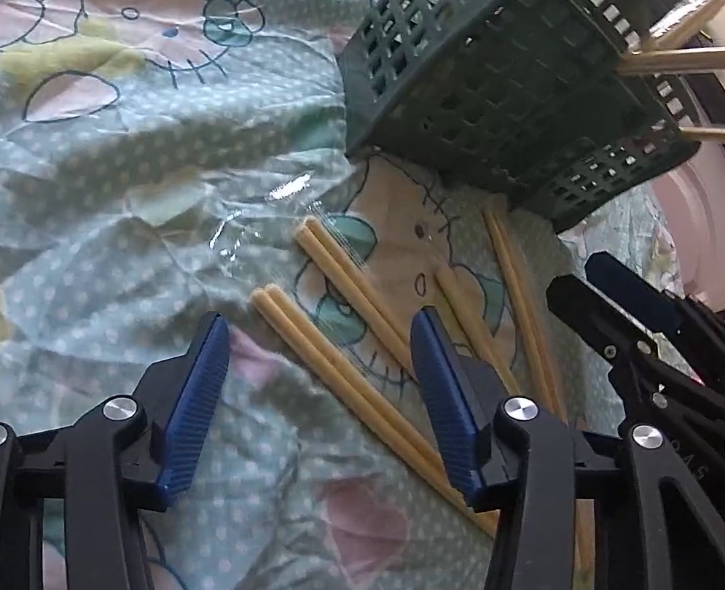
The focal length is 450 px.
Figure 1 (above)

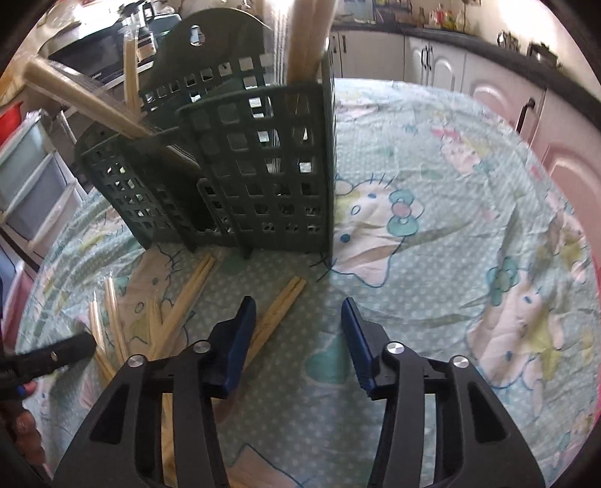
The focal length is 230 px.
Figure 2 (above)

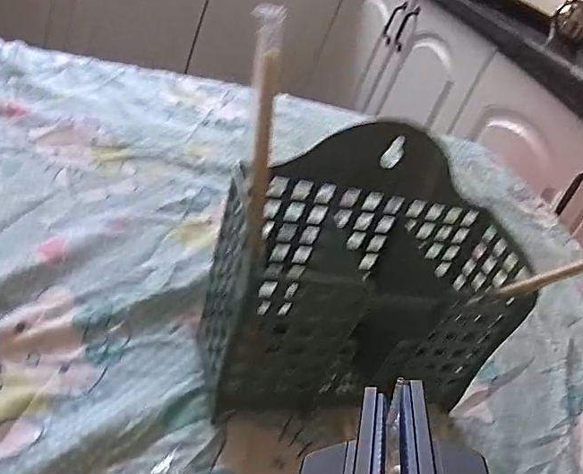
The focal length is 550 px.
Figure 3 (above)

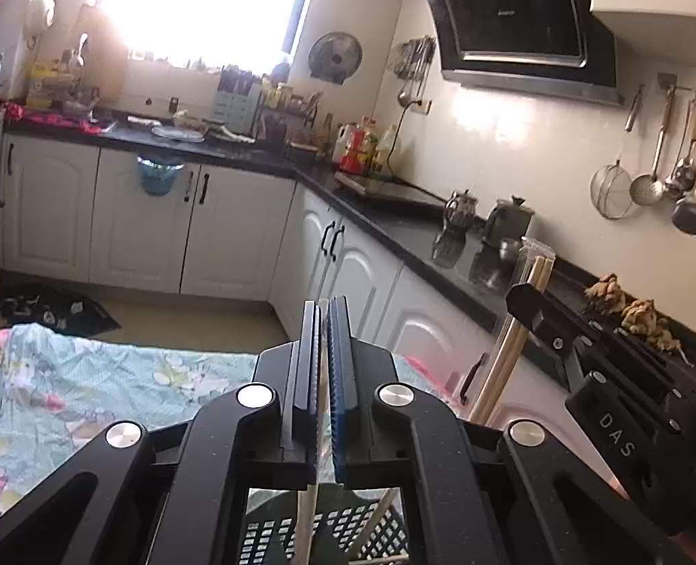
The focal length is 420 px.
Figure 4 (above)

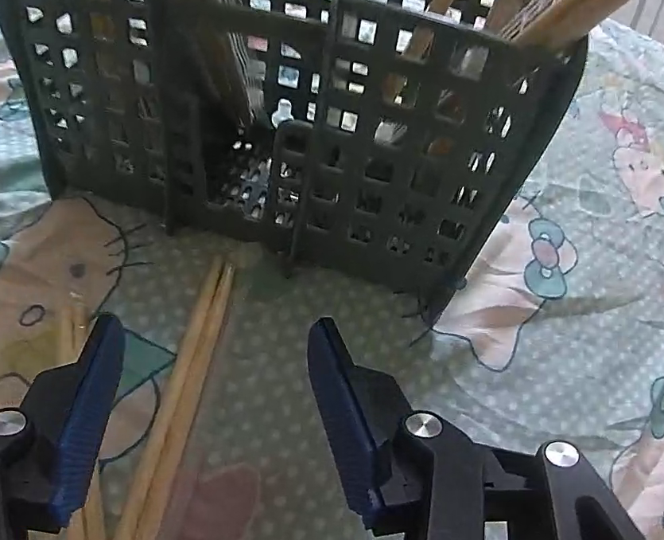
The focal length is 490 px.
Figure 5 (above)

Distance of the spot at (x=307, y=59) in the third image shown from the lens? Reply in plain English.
Approximately 178.5cm.
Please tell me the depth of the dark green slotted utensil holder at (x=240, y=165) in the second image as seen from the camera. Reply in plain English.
The dark green slotted utensil holder at (x=240, y=165) in the second image sits about 10.0cm away.
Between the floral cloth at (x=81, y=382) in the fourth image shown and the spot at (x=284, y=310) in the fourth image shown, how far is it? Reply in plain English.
Roughly 127.0cm in a straight line.
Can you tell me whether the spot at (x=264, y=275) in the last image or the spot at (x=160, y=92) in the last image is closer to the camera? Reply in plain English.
Should be the spot at (x=160, y=92) in the last image.
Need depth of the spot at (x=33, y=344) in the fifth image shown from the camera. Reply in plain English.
The depth is 14.5cm.
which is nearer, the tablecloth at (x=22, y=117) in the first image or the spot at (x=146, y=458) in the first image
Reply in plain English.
The closer one is the spot at (x=146, y=458) in the first image.
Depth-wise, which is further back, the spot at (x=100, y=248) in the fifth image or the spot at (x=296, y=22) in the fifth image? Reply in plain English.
Probably the spot at (x=100, y=248) in the fifth image.
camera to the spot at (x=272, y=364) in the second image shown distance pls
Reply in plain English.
Approximately 11.2cm.
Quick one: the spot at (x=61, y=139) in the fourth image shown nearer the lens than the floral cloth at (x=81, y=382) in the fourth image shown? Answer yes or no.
No
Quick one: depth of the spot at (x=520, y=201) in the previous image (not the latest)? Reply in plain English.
Looks like 128.0cm.
